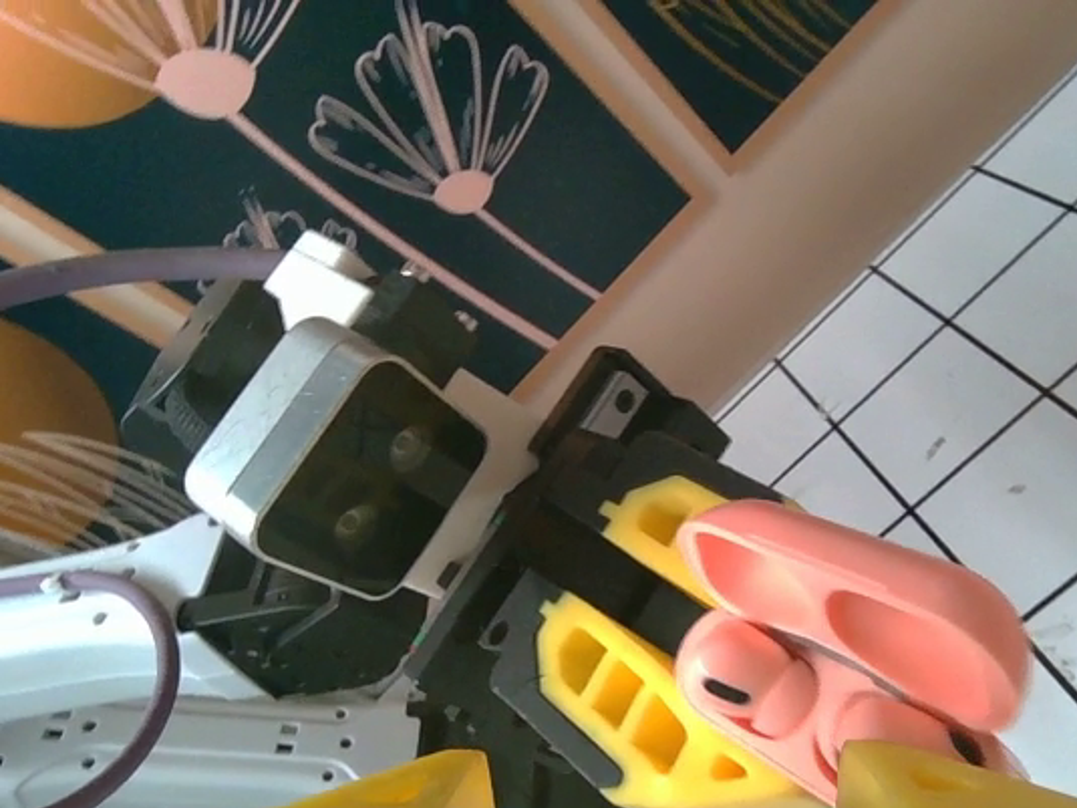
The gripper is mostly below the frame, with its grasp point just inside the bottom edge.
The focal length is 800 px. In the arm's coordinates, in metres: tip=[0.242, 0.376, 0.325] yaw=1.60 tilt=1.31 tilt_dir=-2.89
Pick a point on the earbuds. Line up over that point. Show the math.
Earbuds: at (755, 686)
Going straight down, the gripper lands: below the image
Gap right in the image ~ -0.001 m
Gap up in the image ~ 0.024 m
Image right, in the arm's axes = (cos(yaw), sin(yaw)) = (cos(1.60), sin(1.60)) = (-0.029, 1.000)
Image up, in the arm's axes = (-sin(yaw), cos(yaw)) = (-1.000, -0.029)
Move = gap right * image right + gap up * image up = -0.001 * (-0.029, 1.000) + 0.024 * (-1.000, -0.029) = (-0.024, -0.002) m
New position = tip + move = (0.242, 0.376) + (-0.024, -0.002) = (0.218, 0.374) m
Length of the move = sqrt((-0.024)**2 + (-0.002)**2) = 0.024 m
Already lined up (within 0.02 m)? 0.024 >= 0.02, so no
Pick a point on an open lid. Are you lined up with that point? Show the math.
Open lid: at (866, 605)
Going straight down, the gripper lands: below the image
Gap right in the image ~ 0.021 m
Gap up in the image ~ 0.027 m
Image right, in the arm's axes = (cos(yaw), sin(yaw)) = (cos(1.60), sin(1.60)) = (-0.029, 1.000)
Image up, in the arm's axes = (-sin(yaw), cos(yaw)) = (-1.000, -0.029)
Move = gap right * image right + gap up * image up = 0.021 * (-0.029, 1.000) + 0.027 * (-1.000, -0.029) = (-0.028, 0.020) m
New position = tip + move = (0.242, 0.376) + (-0.028, 0.020) = (0.214, 0.396) m
Length of the move = sqrt((-0.028)**2 + 0.020**2) = 0.034 m
Lined up (within 0.02 m)? 0.034 >= 0.02, so no
